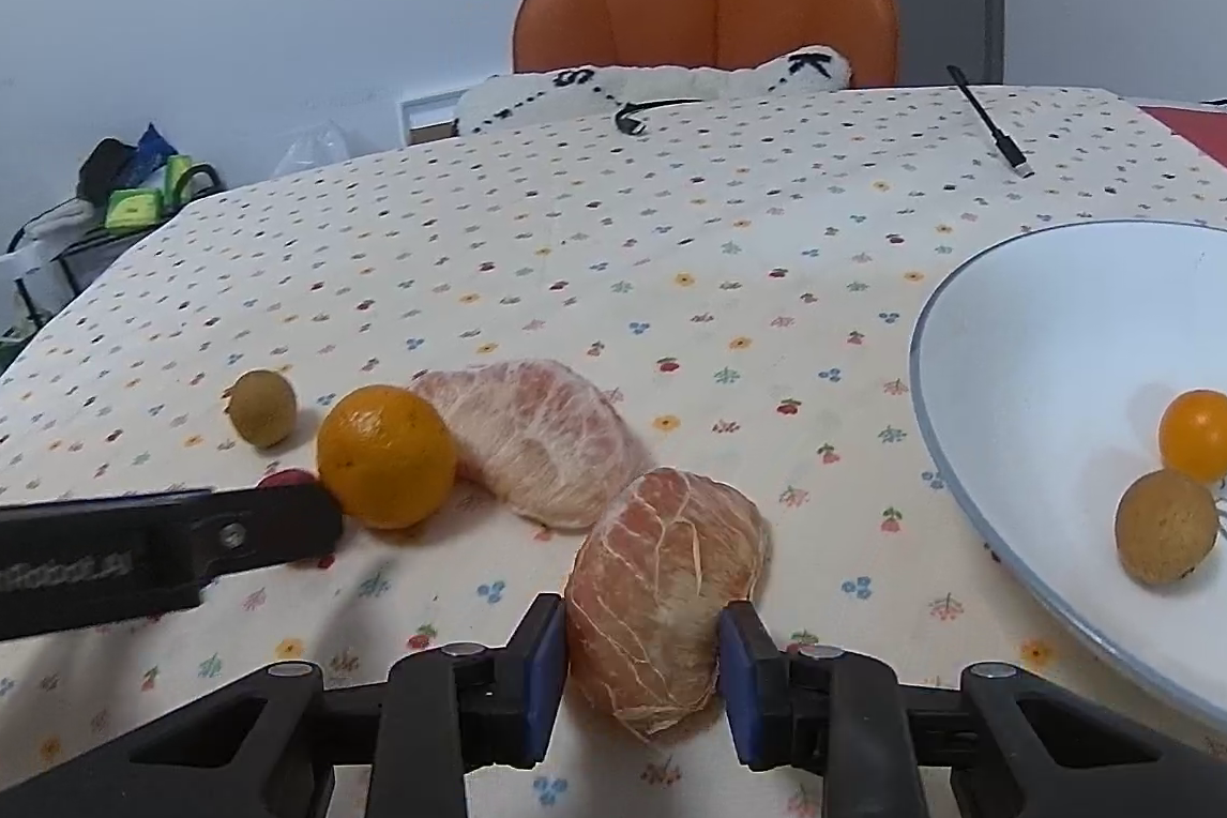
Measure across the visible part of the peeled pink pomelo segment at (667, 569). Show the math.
True span ≈ 4.8 cm
Opposite edges: (608, 712), (705, 479)
Span in pixels = √((705 - 608)² + (712 - 479)²) = 252 px
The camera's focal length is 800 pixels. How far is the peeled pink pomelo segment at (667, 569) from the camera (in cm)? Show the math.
Depth = focal length · true span / span in pixels = 800 · 4.8 / 252 = 15.2 cm
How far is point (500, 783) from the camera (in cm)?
15.1
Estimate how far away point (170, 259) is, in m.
0.44
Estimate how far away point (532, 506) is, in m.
0.21
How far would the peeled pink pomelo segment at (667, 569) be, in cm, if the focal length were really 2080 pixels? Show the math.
Depth = focal length · true span / span in pixels = 2080 · 4.8 / 252 = 39.6 cm
